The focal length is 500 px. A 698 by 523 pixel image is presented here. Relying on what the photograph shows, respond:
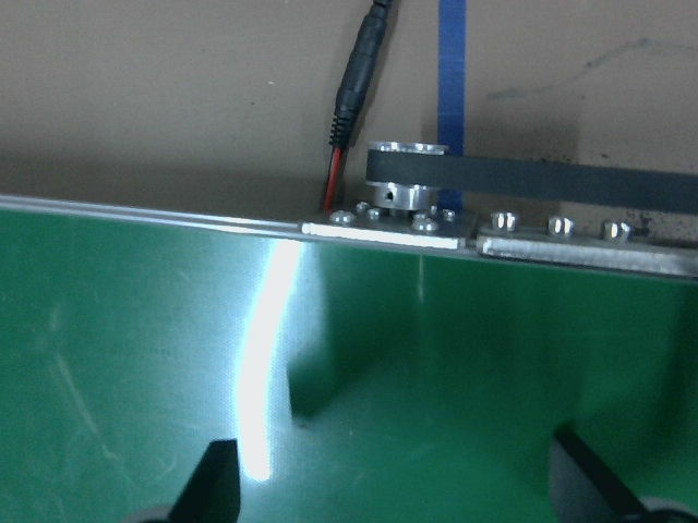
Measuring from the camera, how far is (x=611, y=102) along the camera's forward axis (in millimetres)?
181

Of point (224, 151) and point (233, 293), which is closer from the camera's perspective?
point (233, 293)

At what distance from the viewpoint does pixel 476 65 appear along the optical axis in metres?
0.190

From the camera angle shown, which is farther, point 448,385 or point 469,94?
point 469,94

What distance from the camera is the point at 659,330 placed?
12.7cm

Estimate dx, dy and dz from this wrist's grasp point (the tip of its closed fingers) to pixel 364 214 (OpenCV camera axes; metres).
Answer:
(-0.008, -0.075, 0.015)

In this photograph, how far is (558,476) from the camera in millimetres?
139

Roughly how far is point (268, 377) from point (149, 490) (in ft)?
0.220

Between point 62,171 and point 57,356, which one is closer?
point 57,356

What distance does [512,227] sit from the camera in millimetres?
138

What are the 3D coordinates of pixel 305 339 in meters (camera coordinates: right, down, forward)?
(-0.015, 0.025, 0.153)

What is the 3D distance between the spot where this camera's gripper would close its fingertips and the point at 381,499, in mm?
16

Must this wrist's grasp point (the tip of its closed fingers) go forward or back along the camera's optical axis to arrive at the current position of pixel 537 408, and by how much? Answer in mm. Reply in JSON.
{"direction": "back", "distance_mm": 20}

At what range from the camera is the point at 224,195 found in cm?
22.6

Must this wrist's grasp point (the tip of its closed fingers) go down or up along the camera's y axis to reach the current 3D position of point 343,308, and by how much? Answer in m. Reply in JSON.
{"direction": "up", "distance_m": 0.045}

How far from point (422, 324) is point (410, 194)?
46mm

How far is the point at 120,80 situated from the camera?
8.93 inches

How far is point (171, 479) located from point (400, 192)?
0.416 ft

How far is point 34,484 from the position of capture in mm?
192

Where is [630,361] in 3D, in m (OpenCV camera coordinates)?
(0.071, 0.027, 0.131)

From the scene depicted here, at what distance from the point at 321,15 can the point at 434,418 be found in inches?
6.20

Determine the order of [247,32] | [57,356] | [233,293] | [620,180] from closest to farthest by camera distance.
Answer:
[620,180], [233,293], [57,356], [247,32]

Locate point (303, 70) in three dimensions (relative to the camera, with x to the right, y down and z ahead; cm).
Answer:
(-2.1, -7.7, 20.6)

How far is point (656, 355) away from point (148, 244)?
5.87 inches

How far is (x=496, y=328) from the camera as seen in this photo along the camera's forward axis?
0.452 ft

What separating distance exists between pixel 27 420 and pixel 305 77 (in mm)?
170

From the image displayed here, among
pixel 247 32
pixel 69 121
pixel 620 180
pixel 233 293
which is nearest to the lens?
pixel 620 180
